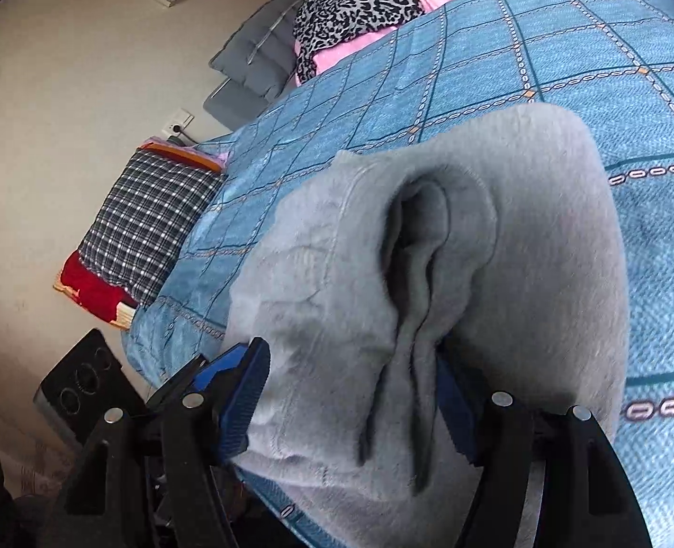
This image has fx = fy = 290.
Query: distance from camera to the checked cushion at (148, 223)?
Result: 698 millimeters
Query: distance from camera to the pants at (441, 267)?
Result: 116 millimeters
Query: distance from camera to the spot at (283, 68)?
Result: 1338 millimeters
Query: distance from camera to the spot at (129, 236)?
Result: 676 millimeters
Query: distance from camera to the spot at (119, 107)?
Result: 932 millimeters
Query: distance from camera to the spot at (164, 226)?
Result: 715 millimeters
